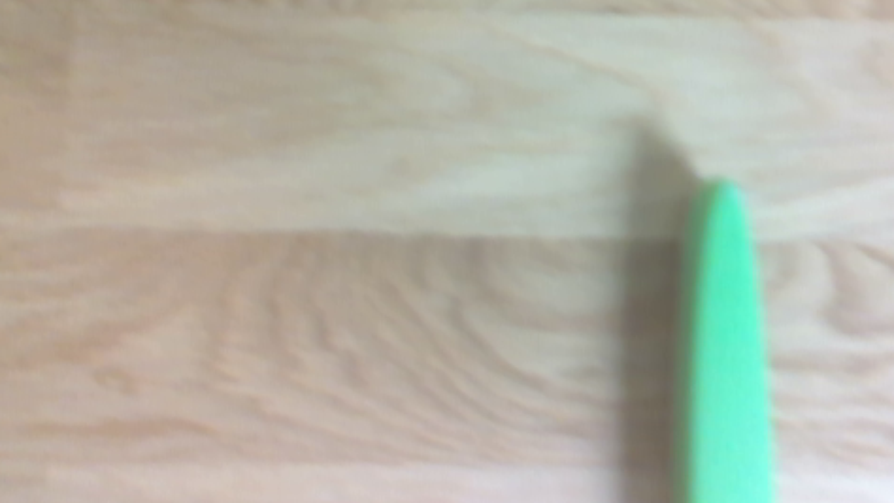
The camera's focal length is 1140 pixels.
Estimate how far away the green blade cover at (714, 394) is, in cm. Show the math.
Real size ≈ 1.6 cm
Opposite edges: (685, 394), (766, 394)
Size in the image = 766 − 685 = 81 px
Distance from the camera = focal length × real size ÷ size in the image = 1140 × 1.6 ÷ 81 = 22.5 cm
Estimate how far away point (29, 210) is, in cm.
24.6
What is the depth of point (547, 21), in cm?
25.2
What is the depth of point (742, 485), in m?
0.225
